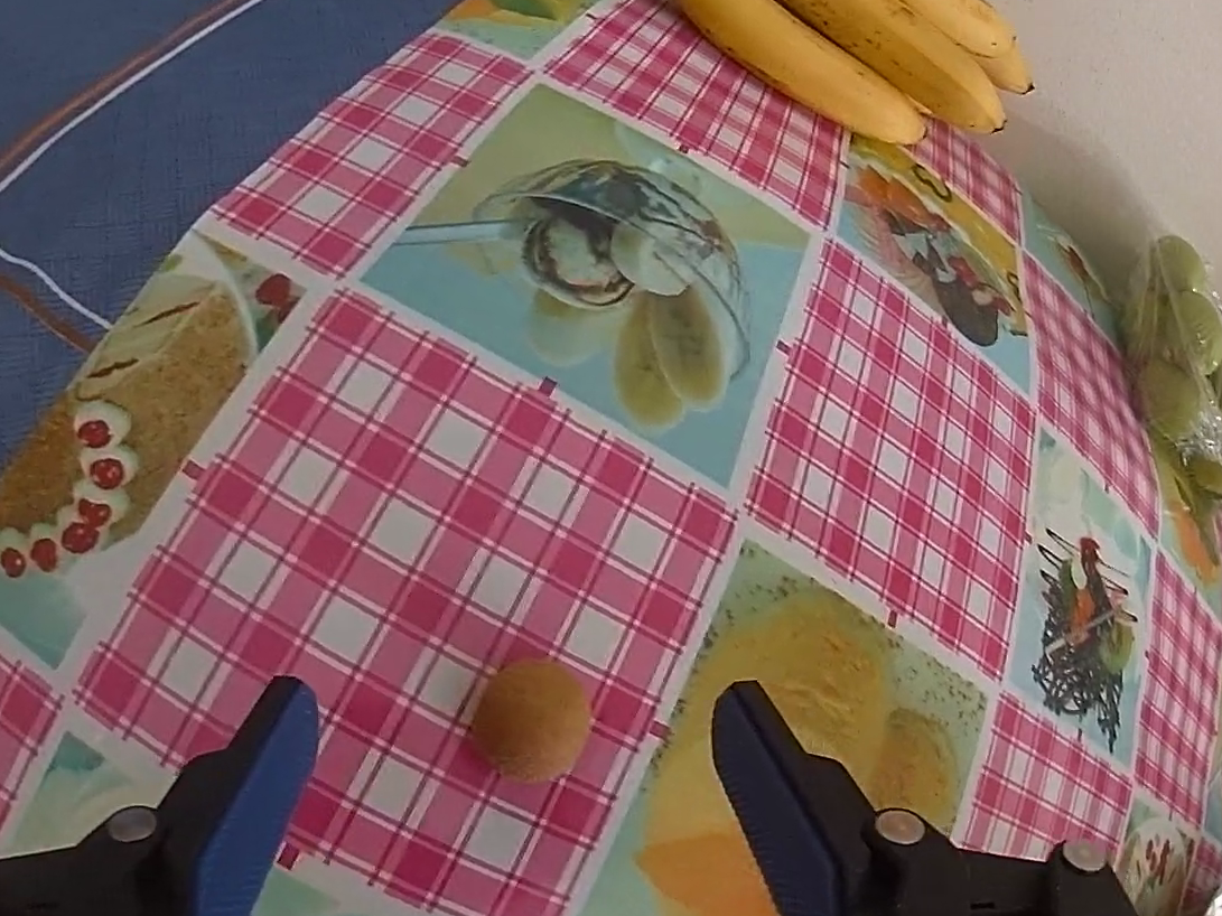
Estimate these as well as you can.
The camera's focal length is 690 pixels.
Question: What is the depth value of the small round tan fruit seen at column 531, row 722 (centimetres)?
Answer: 13.3 centimetres

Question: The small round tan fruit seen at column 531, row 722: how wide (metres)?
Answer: 0.024 metres

